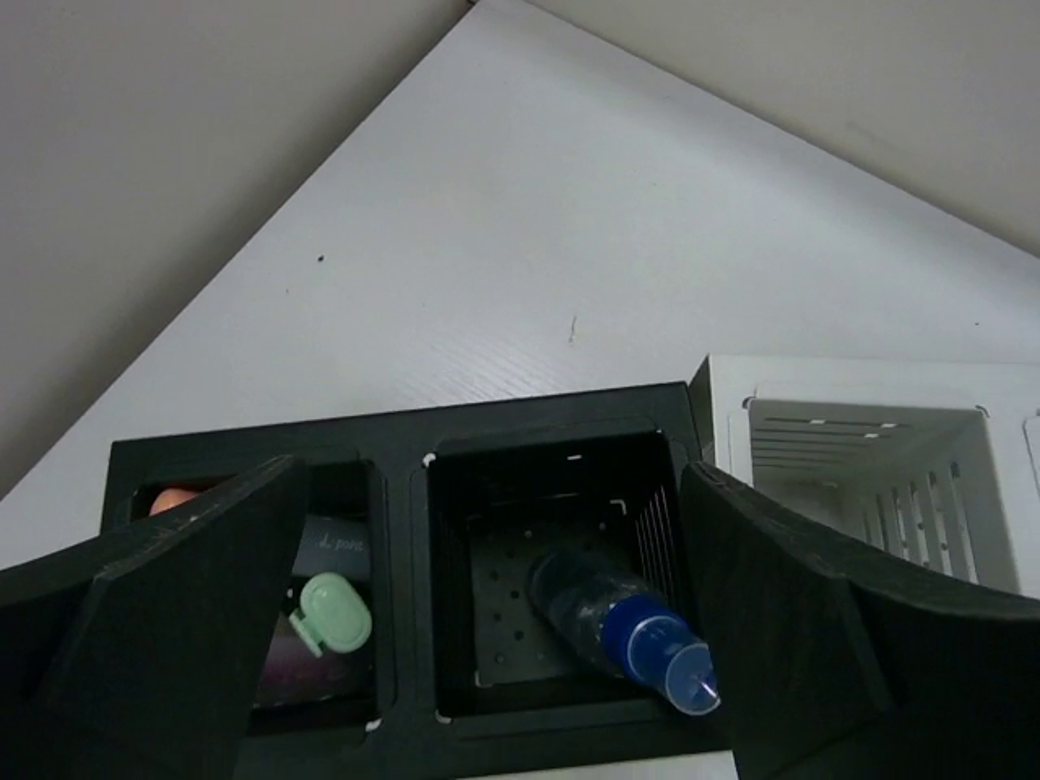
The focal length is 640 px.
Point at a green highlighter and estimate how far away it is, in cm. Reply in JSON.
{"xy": [333, 618], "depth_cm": 17.8}
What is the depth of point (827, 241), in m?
0.364
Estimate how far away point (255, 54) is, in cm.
34.1
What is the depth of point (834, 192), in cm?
37.5
